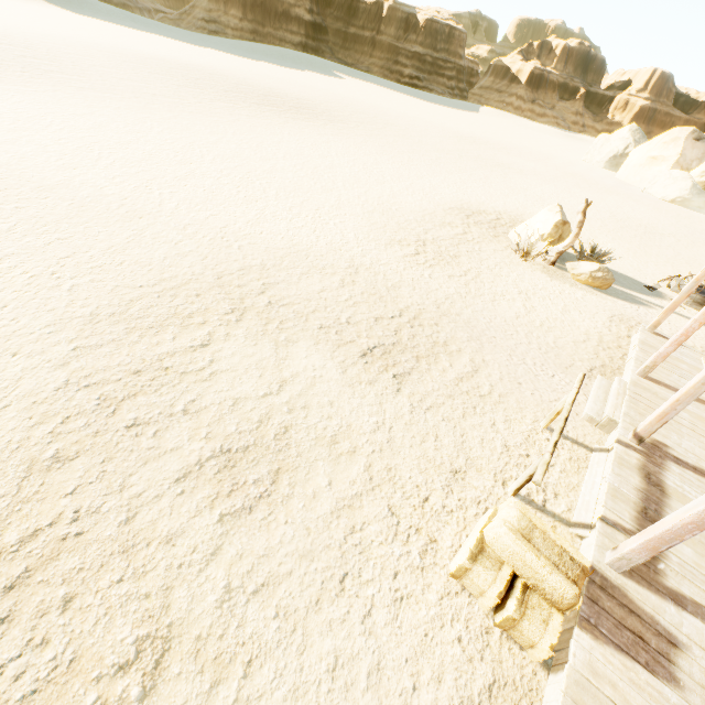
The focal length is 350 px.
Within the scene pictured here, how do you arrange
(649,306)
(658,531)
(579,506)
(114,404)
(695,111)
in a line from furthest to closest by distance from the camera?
(695,111) > (649,306) > (579,506) > (114,404) > (658,531)

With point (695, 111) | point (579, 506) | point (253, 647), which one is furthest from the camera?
point (695, 111)

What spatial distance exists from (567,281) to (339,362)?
9.78 metres

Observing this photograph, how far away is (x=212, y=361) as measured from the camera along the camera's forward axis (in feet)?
19.3

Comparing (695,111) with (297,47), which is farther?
(695,111)

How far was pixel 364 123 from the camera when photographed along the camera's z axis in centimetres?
2884

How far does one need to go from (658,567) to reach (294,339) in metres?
6.15

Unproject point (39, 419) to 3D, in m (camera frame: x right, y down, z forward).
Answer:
(-4.03, 0.86, 4.53)

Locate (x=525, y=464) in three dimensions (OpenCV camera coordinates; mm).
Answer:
(2790, 1798, 5668)

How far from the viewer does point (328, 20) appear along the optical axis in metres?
78.1

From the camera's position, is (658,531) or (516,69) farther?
(516,69)

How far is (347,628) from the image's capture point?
3.58m

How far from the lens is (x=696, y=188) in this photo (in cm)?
3088

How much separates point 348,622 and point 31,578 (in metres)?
3.09

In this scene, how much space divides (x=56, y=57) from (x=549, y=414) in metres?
34.0

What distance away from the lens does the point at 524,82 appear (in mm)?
77000

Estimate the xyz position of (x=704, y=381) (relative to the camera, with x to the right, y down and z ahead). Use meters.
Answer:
(5.00, 0.41, 5.01)

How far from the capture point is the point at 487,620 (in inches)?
153

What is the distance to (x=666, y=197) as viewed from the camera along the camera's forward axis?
32062mm

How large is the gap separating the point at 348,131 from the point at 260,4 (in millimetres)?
71674

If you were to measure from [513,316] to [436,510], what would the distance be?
250 inches

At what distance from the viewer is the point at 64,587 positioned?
335 centimetres

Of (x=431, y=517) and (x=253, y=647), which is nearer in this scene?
(x=253, y=647)
